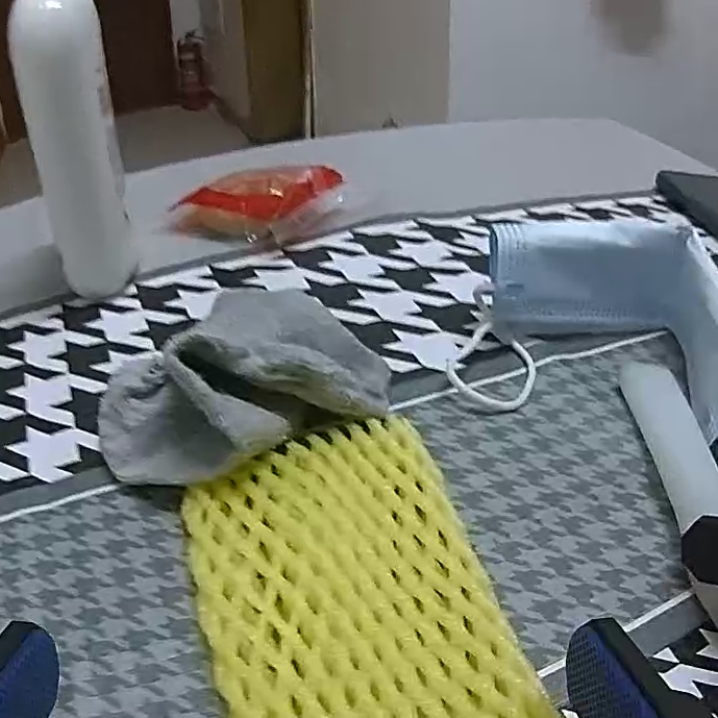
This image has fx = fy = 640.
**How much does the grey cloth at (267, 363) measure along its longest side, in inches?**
I'd say 3.4 in.

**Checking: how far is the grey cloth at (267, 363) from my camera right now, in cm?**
Estimated at 18.0 cm.

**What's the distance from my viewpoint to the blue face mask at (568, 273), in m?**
Around 0.221 m.

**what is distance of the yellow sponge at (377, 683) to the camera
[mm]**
It's about 132 mm away.

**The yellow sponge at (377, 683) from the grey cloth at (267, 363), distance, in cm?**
About 9.3 cm, straight-line.

